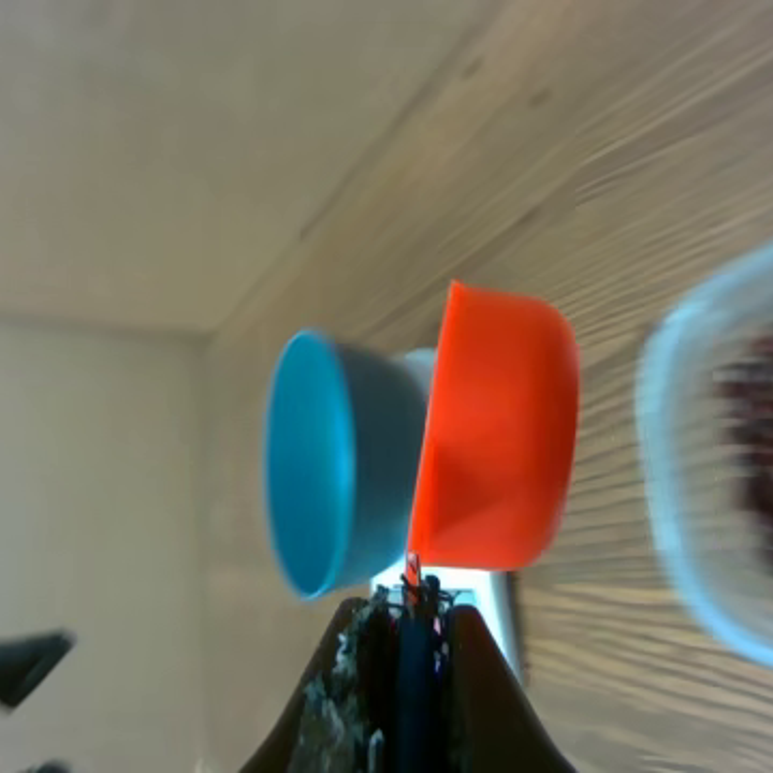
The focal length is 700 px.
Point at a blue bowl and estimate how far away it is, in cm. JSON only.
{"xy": [368, 447], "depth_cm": 37.5}
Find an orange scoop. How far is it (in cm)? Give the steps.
Location: (503, 398)
Edge pixels: (480, 567), (520, 297)
Span in the image = √((520 - 480)² + (567 - 297)²) = 273 px
Real span ≈ 5.5 cm
Depth = focal length × real span / span in the image = 700 × 5.5 / 273 = 14.1 cm
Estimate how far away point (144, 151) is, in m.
0.619
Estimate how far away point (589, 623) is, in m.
0.352
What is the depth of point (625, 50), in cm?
35.0
